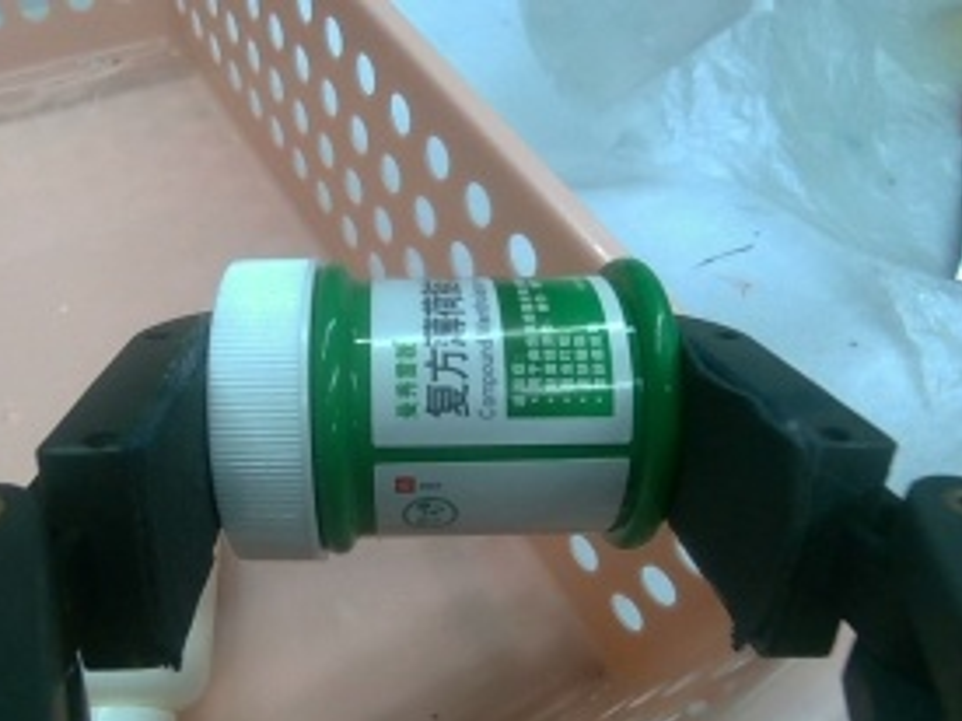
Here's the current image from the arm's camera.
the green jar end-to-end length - 2.0 inches
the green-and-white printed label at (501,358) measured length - 1.1 inches
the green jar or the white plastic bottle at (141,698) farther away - The white plastic bottle
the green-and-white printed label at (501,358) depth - 3.4 inches
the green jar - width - 1.2 inches
